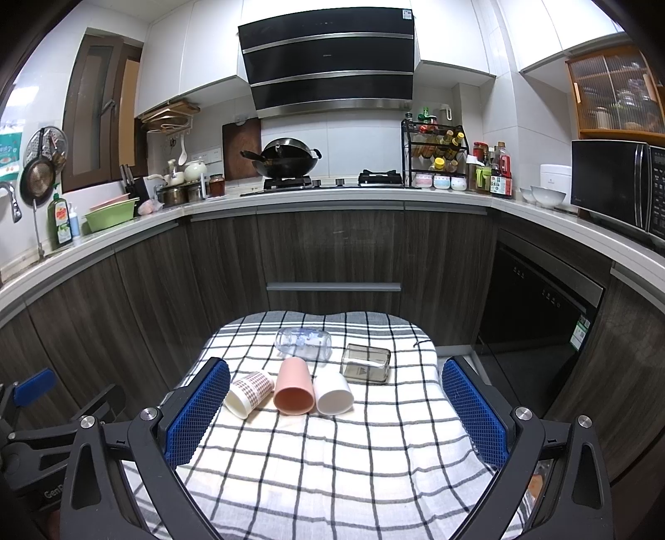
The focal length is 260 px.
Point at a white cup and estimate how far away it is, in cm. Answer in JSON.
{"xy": [333, 391], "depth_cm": 40.7}
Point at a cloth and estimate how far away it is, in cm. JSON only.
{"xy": [333, 465], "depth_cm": 32.6}
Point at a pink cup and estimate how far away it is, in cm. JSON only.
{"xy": [293, 387], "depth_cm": 40.6}
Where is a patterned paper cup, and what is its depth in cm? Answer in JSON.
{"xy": [248, 393], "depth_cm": 41.0}
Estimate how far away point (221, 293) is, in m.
1.163
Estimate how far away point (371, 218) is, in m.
0.956
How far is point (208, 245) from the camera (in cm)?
106.3
